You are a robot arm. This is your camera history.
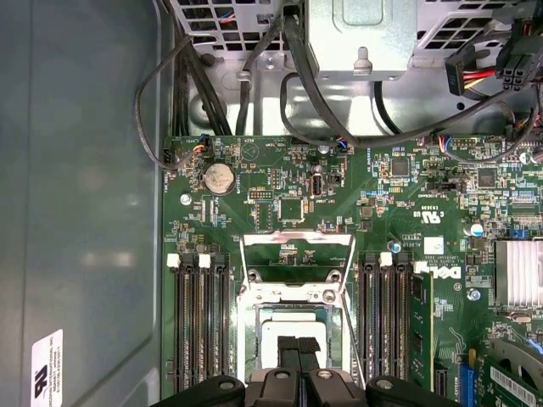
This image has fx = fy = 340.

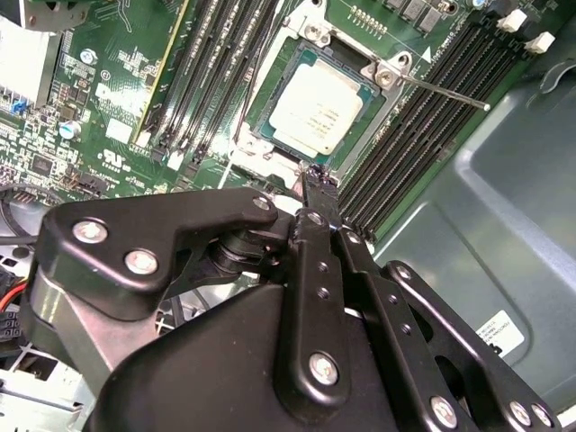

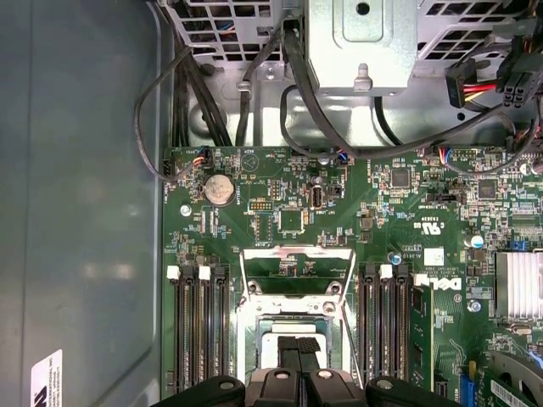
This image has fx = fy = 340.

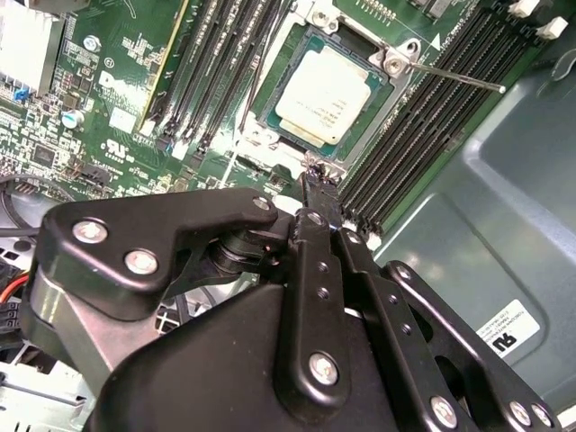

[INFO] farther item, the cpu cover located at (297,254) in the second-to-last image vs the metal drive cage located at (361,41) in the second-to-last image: cpu cover
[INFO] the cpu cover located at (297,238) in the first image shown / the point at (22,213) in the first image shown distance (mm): 156
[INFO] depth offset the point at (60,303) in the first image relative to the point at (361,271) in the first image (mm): -96
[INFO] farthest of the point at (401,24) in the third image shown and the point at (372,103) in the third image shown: point at (372,103) in the third image shown
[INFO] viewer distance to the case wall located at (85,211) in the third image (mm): 146
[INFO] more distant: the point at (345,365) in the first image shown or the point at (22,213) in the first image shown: point at (345,365) in the first image shown
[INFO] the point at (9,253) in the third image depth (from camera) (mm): 105
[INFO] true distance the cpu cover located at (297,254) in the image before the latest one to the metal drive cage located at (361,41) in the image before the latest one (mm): 134
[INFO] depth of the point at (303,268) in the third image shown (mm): 228
